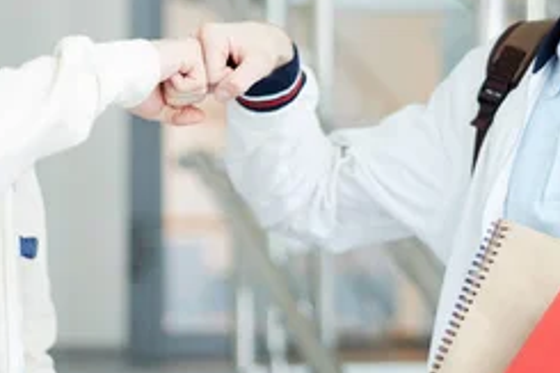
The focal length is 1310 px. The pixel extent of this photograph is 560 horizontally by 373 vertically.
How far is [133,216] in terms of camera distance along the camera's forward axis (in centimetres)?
360

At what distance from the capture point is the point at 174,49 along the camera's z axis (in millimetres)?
1327

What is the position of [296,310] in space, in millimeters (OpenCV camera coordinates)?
(28, 212, 2279)

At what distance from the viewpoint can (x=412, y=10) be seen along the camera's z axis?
6.75 feet

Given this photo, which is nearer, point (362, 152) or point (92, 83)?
point (92, 83)

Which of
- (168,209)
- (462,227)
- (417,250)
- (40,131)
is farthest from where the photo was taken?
(168,209)

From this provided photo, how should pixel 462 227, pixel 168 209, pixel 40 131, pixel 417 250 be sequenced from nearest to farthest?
pixel 40 131 < pixel 462 227 < pixel 417 250 < pixel 168 209

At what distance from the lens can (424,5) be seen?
202cm

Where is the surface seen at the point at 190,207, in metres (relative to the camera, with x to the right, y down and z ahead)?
(-0.25, 0.06, 3.67)

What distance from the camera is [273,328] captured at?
267cm

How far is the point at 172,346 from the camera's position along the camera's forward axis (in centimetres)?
359

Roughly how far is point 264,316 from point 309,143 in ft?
4.83

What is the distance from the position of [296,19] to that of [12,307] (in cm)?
124

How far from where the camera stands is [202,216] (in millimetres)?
3656

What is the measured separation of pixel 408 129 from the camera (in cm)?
150

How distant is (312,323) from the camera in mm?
2278

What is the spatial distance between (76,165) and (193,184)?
1.07 ft

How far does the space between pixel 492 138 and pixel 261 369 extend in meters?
1.52

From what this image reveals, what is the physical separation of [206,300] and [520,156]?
2399 mm

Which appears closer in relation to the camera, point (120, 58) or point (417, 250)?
point (120, 58)

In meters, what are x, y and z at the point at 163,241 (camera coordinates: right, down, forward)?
(-0.31, 0.15, 3.61)

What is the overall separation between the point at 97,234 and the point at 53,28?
1.58m

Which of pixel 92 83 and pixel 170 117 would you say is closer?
pixel 92 83
